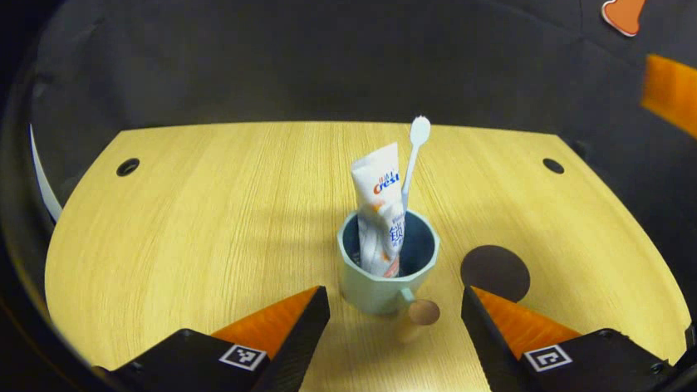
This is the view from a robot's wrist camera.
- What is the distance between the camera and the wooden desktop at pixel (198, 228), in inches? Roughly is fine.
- 12 in or so.
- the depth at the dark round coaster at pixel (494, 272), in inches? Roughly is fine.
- 10 in or so.
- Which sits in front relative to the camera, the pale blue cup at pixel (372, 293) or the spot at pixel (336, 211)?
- The pale blue cup at pixel (372, 293), I think.
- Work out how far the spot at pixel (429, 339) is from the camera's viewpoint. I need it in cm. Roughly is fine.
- I'd estimate 21 cm.
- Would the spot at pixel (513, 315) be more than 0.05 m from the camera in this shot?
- Yes
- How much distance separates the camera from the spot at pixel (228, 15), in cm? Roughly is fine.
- It's 29 cm away.
